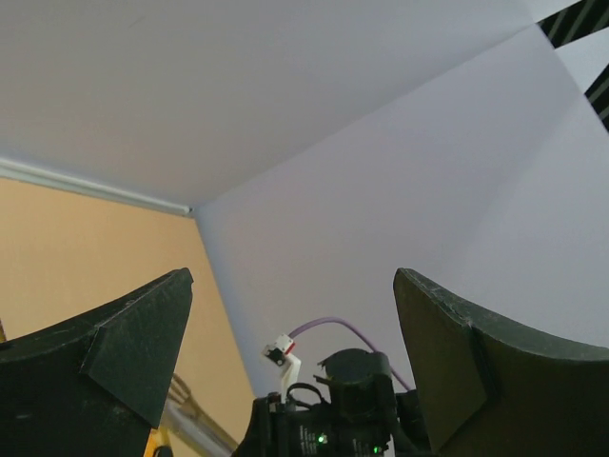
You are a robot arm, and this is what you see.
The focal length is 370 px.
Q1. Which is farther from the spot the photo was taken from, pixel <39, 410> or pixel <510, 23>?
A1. pixel <510, 23>

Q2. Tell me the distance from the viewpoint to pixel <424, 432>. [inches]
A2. 15

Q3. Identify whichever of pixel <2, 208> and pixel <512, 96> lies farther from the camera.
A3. pixel <512, 96>

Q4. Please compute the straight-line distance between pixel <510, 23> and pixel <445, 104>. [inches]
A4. 8

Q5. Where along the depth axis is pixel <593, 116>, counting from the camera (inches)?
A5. 30

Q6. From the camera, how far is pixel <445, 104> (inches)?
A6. 34

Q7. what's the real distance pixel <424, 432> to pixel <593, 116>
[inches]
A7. 29

